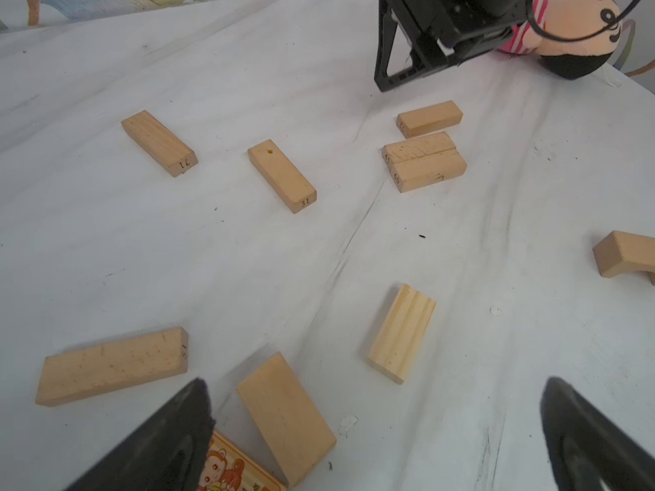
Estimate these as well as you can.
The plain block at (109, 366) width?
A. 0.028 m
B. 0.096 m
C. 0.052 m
A. 0.028 m
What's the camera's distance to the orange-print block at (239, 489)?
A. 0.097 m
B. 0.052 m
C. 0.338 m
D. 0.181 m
D. 0.181 m
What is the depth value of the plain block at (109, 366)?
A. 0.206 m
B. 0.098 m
A. 0.206 m
